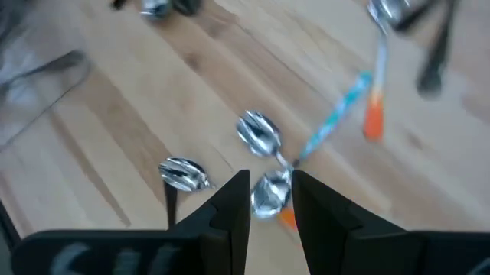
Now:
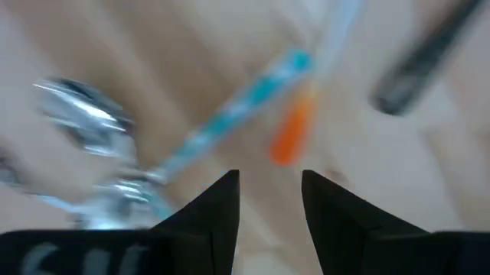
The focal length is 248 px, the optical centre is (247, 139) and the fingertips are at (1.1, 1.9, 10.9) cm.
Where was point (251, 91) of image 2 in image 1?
[344, 99]
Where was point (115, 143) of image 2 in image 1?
[271, 145]
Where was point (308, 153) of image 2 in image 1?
[390, 130]
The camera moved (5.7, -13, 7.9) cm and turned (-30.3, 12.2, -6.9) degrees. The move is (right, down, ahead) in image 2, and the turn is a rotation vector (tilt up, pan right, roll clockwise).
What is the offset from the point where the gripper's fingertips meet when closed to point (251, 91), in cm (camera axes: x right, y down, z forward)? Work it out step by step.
Match in image 1: (344, 99)
Lens distortion: small
Corrected for the turn = (344, 99) rotated by (30.3, -12.2, 6.9) degrees = (316, -43)
Disparity in y = -43 - 91 = -134 px
Pixels from centre = -43 - 139 = -182 px
Depth = (focal length * move down - pixels from centre * move ahead) / disparity = (248 * (-13) - (-182) * 7.9) / (-134) = (-3224 - (-1437.8)) / (-134) = -1786.2 / (-134) = 13.3 cm
Right of the camera = (x - centre x) * depth / focal length = (251 - 247) * 13.3 / 248 = 0.2 cm
Down from the camera = (y - centre y) * depth / focal length = (91 - 139) * 13.3 / 248 = -2.6 cm
From the fingertips = (right, down, depth) - fingertips = (0.2, -2.6, 13.3) - (1.1, 1.9, 10.9) = (-0.9, -4.5, 2.4) cm
Is that point where the fingertips would close? no
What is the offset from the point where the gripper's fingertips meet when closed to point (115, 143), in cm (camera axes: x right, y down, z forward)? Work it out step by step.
Match in image 1: (271, 145)
Lens distortion: small
Corrected for the turn = (271, 145) rotated by (30.3, -12.2, 6.9) degrees = (224, 2)
Disparity in y = 2 - 143 = -141 px
Pixels from centre = 2 - 139 = -137 px
Depth = (focal length * move down - pixels from centre * move ahead) / disparity = (248 * (-13) - (-137) * 7.9) / (-141) = (-3224 - (-1082.3)) / (-141) = -2141.7 / (-141) = 15.2 cm
Right of the camera = (x - centre x) * depth / focal length = (115 - 247) * 15.2 / 248 = -8.1 cm
Down from the camera = (y - centre y) * depth / focal length = (143 - 139) * 15.2 / 248 = 0.2 cm
From the fingertips = (right, down, depth) - fingertips = (-8.1, 0.2, 15.2) - (1.1, 1.9, 10.9) = (-9.2, -1.7, 4.3) cm
Is that point where the fingertips would close? no
